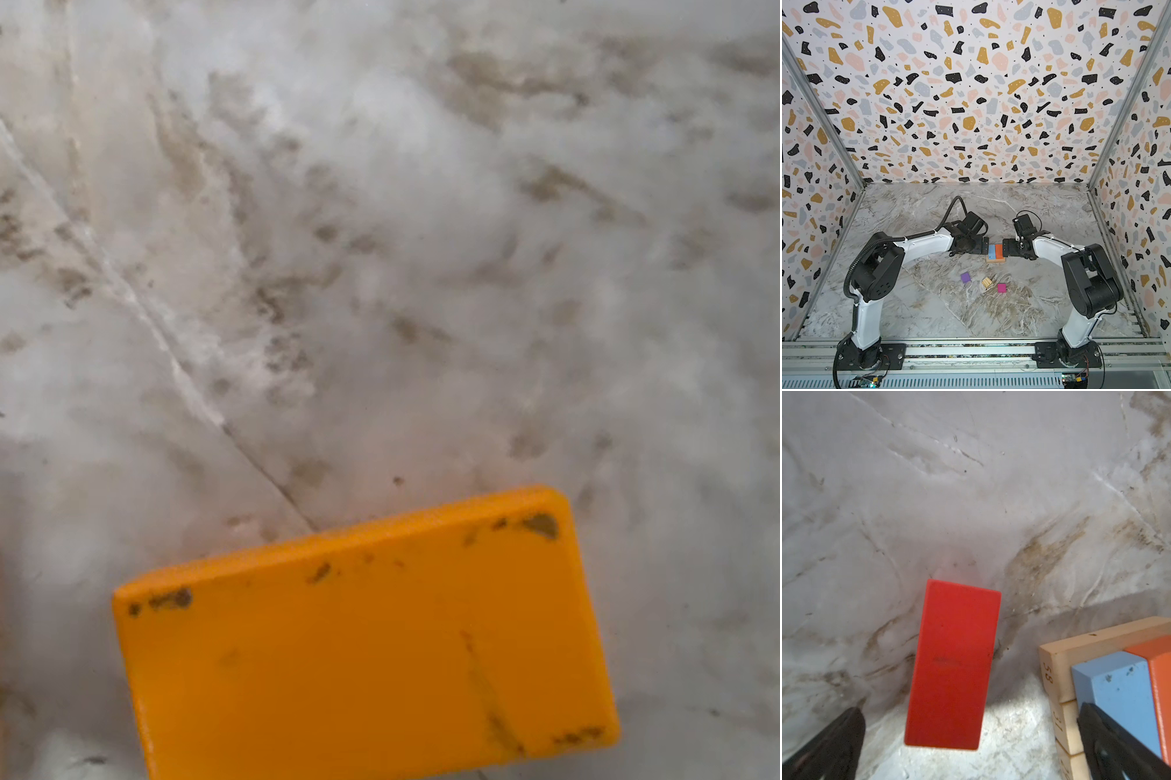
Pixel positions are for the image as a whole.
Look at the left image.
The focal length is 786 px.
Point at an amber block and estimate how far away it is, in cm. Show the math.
Position in the image: (367, 653)
Opposite edges: (134, 710), (592, 611)
Span in pixels = sqrt((592 - 134)^2 + (710 - 611)^2) = 469 px
Real span: about 5.7 cm
Distance = focal length * real span / span in pixels = 786 * 5.7 / 469 = 9.6 cm
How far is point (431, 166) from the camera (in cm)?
10.6
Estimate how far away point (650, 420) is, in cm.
10.3
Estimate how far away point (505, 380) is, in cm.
10.6
